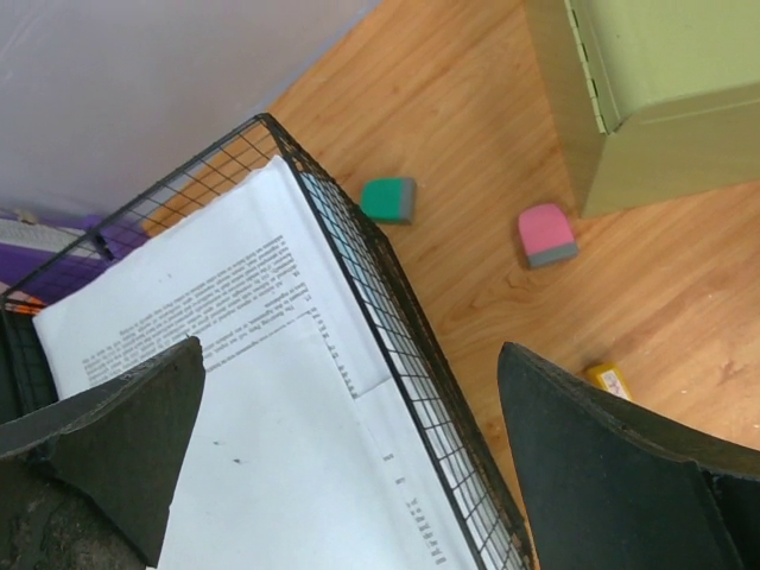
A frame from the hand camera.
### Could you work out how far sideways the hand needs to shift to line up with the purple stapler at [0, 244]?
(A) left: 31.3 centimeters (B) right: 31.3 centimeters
(A)

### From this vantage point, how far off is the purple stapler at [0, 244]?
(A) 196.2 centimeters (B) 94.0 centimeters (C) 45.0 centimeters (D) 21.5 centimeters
(C)

